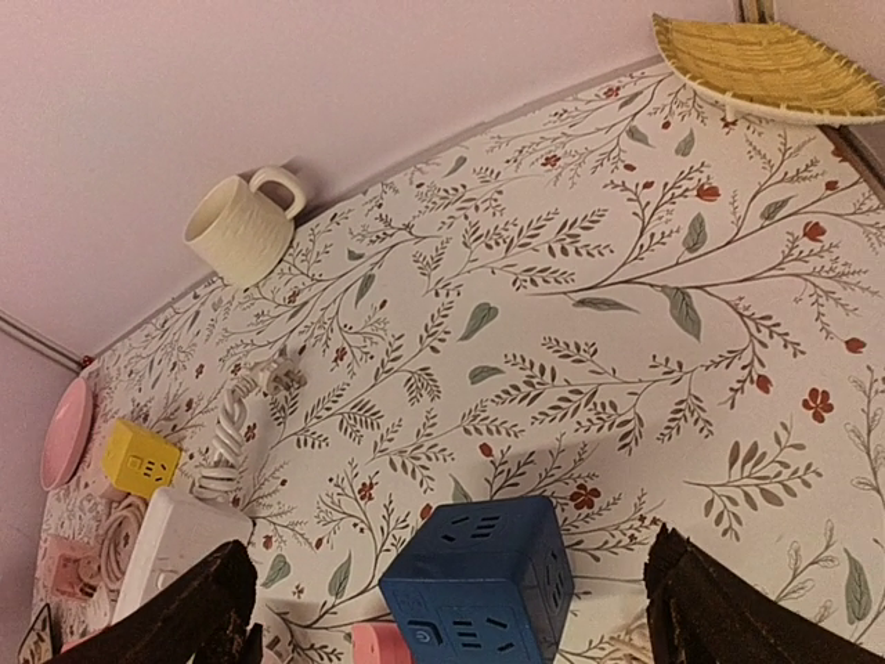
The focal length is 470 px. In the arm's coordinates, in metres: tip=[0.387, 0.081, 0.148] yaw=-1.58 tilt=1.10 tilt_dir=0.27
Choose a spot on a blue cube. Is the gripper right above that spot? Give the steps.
Blue cube: pixel (477, 588)
Where the gripper would land: (591, 579)
Error right in the picture ≈ -0.023 m
Error up in the picture ≈ -0.002 m
Picture right, in the arm's axes = (cos(yaw), sin(yaw)) = (cos(-1.58), sin(-1.58)) = (-0.009, -1.000)
Picture up, in the arm's axes = (-sin(yaw), cos(yaw)) = (1.000, -0.009)
Move = error right × picture right + error up × picture up = -0.023 × (-0.009, -1.000) + (-0.002) × (1.000, -0.009) = (-0.002, 0.023) m
Goal = tip + move = (0.387, 0.081) + (-0.002, 0.023) = (0.385, 0.104) m
Length of the move = √((-0.002)² + 0.023²) = 0.023 m
Lined up (within 0.02 m)? 0.023 ≥ 0.02, so no
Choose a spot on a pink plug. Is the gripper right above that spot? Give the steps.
Pink plug: pixel (379, 643)
Where the gripper would land: (591, 579)
Error right in the picture ≈ -0.092 m
Error up in the picture ≈ -0.028 m
Picture right, in the arm's axes = (cos(yaw), sin(yaw)) = (cos(-1.58), sin(-1.58)) = (-0.009, -1.000)
Picture up, in the arm's axes = (-sin(yaw), cos(yaw)) = (1.000, -0.009)
Move = error right × picture right + error up × picture up = -0.092 × (-0.009, -1.000) + (-0.028) × (1.000, -0.009) = (-0.027, 0.092) m
Goal = tip + move = (0.387, 0.081) + (-0.027, 0.092) = (0.360, 0.173) m
Length of the move = √((-0.027)² + 0.092²) = 0.096 m
Lined up (within 0.02 m)? 0.096 ≥ 0.02, so no
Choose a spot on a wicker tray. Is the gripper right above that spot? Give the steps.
Wicker tray: pixel (769, 69)
Where the gripper would land: (591, 579)
Error right in the picture ≈ 0.223 m
Error up in the picture ≈ 0.308 m
Picture right, in the arm's axes = (cos(yaw), sin(yaw)) = (cos(-1.58), sin(-1.58)) = (-0.009, -1.000)
Picture up, in the arm's axes = (-sin(yaw), cos(yaw)) = (1.000, -0.009)
Move = error right × picture right + error up × picture up = 0.223 × (-0.009, -1.000) + 0.308 × (1.000, -0.009) = (0.306, -0.226) m
Goal = tip + move = (0.387, 0.081) + (0.306, -0.226) = (0.693, -0.145) m
Length of the move = √(0.306² + (-0.226)²) = 0.380 m
Lined up (within 0.02 m)? 0.380 ≥ 0.02, so no
